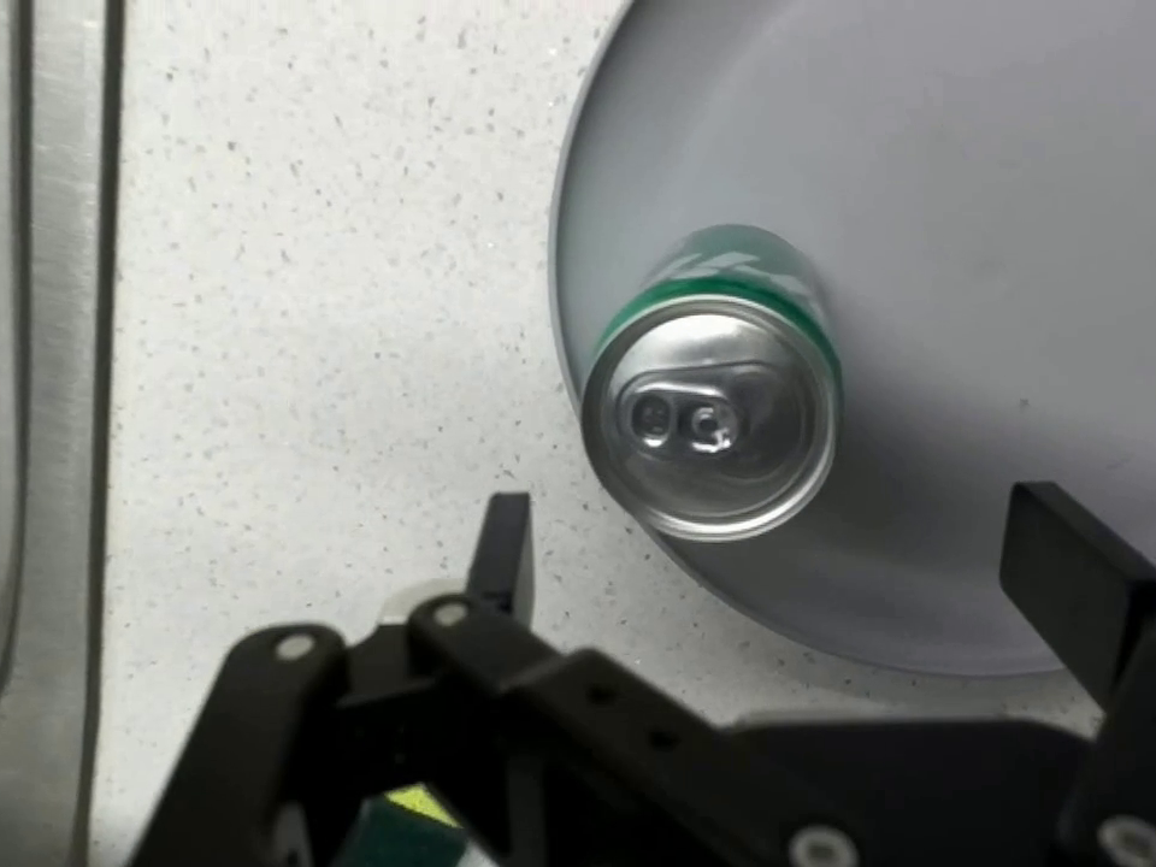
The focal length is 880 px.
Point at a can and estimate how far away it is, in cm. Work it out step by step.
Position in the image: (711, 395)
Endpoints: (584, 383), (841, 383)
Size in the image = 841 - 584 = 257 px
Actual size ~ 5.2 cm
Distance = focal length * actual size / size in the image = 880 * 5.2 / 257 = 17.8 cm
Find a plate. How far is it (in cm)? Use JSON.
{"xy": [1054, 172], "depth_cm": 25.4}
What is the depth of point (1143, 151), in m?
0.249
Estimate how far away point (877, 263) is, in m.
0.268
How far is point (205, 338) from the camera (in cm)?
30.6
